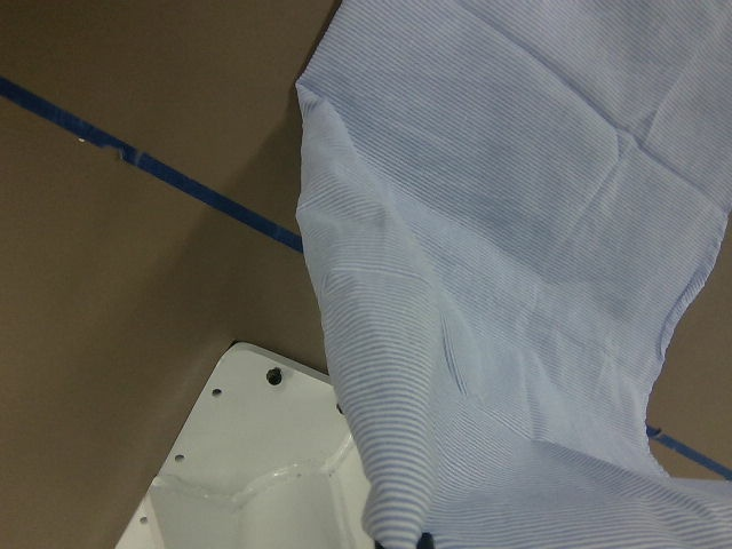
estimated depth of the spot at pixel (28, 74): 11.9in
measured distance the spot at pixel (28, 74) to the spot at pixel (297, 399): 10.4in
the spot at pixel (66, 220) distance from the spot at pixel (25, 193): 1.0in
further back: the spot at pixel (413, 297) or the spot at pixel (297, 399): the spot at pixel (297, 399)
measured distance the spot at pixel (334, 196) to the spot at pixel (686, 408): 16.5in
